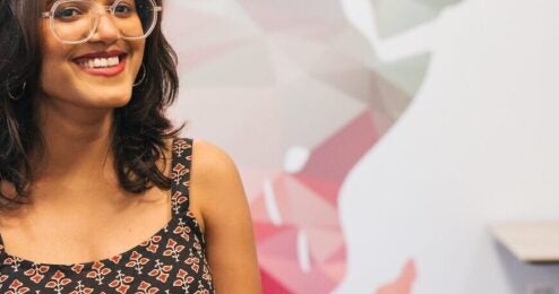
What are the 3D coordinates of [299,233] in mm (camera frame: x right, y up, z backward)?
(70, -294, -3645)

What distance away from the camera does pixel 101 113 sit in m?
1.59

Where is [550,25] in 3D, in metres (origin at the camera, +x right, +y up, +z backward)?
(0.93, 0.42, -3.55)

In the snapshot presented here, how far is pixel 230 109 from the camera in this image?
3627mm

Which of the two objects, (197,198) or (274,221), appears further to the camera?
(274,221)

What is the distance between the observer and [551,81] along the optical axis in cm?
356

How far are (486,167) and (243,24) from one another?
96 cm

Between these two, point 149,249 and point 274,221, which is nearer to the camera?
point 149,249

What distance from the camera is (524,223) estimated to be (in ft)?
11.7

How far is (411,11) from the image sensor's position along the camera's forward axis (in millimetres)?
3561

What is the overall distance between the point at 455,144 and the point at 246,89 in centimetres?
74

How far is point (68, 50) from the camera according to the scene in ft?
4.92

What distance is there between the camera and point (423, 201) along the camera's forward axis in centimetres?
362

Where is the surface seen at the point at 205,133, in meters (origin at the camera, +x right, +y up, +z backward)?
(-0.25, 0.05, -3.65)

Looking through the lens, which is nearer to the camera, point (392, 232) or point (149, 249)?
point (149, 249)

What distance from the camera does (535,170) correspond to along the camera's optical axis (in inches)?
141

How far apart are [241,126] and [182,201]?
203 centimetres

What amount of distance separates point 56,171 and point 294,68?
206cm

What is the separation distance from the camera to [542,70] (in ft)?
11.7

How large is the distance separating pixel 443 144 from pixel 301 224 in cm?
55

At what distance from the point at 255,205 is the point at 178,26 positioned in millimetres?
655
